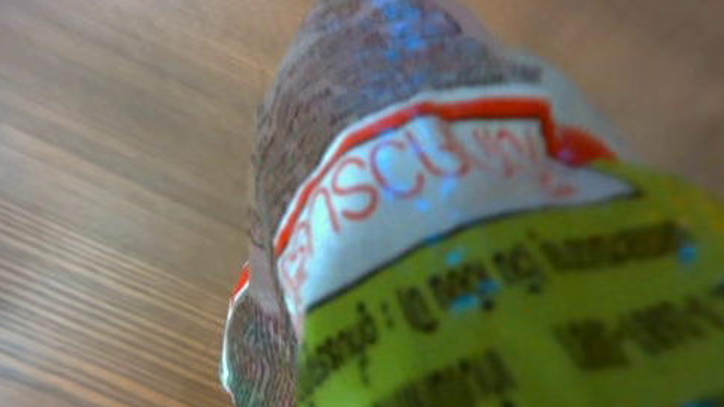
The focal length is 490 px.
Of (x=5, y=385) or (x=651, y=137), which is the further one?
(x=5, y=385)

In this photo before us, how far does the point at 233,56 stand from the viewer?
259 mm

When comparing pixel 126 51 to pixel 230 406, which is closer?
pixel 126 51

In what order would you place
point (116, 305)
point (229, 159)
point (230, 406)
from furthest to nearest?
point (230, 406)
point (116, 305)
point (229, 159)

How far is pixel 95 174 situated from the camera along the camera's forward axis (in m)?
0.282

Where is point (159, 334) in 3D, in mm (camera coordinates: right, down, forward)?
(-135, 87, 315)

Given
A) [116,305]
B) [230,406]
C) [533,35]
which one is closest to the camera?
[533,35]

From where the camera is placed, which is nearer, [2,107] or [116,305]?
[2,107]

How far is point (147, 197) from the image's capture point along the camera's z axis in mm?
285

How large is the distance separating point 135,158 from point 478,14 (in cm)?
20.3

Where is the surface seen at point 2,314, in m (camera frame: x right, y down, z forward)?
(-0.245, 0.075, 0.315)

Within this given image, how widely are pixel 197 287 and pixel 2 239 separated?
128 mm

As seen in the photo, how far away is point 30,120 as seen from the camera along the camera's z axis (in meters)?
0.273

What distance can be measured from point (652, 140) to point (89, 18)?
30.6cm

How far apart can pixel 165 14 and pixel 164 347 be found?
0.209 meters

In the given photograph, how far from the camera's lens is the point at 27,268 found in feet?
0.994

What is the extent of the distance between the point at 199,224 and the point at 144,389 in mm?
137

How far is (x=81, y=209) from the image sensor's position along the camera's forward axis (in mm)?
289

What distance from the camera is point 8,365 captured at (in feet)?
1.079

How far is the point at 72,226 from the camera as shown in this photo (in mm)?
293

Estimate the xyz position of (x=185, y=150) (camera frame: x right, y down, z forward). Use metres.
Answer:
(-0.101, -0.030, 0.276)

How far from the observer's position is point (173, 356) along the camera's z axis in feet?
1.051

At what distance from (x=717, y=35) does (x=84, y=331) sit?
40.6 centimetres
